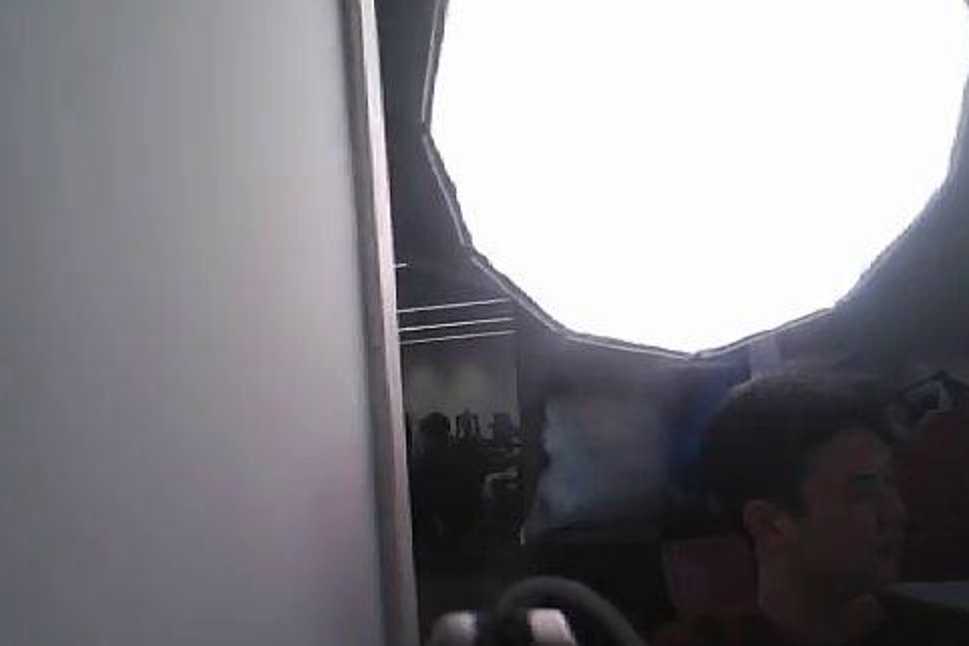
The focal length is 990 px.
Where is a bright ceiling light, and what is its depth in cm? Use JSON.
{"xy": [694, 141], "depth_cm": 158.8}
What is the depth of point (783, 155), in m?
1.56
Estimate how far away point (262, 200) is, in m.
1.13
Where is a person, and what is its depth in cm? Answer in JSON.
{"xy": [815, 586], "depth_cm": 125.8}
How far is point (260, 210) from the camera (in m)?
1.13
